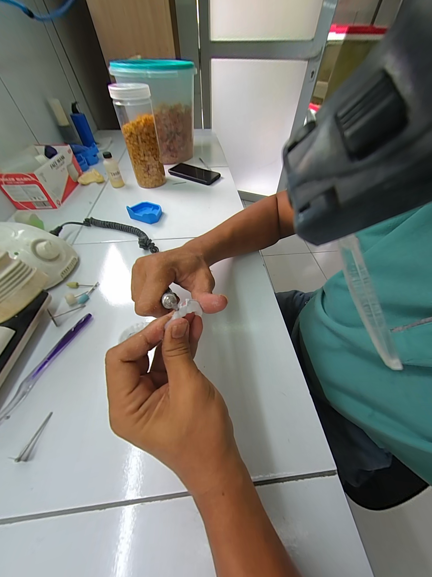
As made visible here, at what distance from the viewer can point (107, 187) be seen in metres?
0.582

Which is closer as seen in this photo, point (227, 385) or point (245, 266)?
point (227, 385)

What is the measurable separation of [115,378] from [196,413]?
0.064 meters

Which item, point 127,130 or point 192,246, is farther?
point 127,130

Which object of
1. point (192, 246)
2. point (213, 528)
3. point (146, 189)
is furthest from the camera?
point (146, 189)

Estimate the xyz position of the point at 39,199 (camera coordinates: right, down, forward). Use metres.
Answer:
(-0.444, -0.224, 0.486)

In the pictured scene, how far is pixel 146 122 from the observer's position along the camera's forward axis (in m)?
0.478

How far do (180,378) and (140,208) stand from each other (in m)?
0.471

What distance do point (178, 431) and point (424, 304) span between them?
0.742 feet

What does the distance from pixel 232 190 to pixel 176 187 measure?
0.571ft

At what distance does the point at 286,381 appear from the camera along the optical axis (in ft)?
0.832

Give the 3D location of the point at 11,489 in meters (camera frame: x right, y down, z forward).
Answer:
(-0.203, 0.199, 0.191)

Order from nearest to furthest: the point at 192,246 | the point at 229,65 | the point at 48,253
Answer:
the point at 192,246, the point at 48,253, the point at 229,65

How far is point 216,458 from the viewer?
0.140m

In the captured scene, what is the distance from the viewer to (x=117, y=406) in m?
0.138

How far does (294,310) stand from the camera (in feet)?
1.801

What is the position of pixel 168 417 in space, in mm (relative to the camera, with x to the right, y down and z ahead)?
(-35, 93, 140)

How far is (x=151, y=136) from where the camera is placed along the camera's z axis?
1.631ft

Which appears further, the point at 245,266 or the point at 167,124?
the point at 167,124

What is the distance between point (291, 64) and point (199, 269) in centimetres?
196.3

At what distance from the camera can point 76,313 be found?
31.2 centimetres

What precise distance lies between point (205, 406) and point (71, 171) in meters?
0.725

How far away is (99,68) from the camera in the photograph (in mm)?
839
